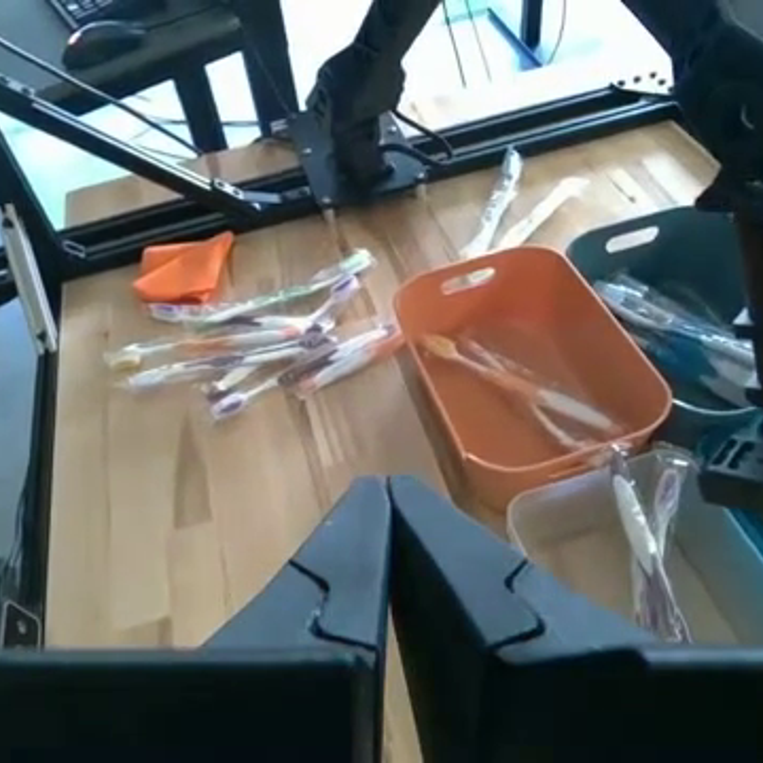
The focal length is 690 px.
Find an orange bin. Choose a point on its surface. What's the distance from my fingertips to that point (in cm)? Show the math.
Where the fingertips would meet: pixel (396, 499), depth: about 10.9 cm
Orange bin: pixel (511, 304), depth: about 60.1 cm
Forward = object depth - fingertip depth = 60.1 - 10.9 = 49.2 cm
Right of the fingertips: about 14.9 cm
Down from the fingertips: about -8.6 cm
Total distance = sqrt(forward^2 + right^2 + down^2) = sqrt(49.2^2 + 14.9^2 + (-8.6)^2) = 52.1 cm
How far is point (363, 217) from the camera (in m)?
0.759
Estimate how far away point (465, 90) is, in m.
0.886
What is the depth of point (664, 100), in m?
0.788
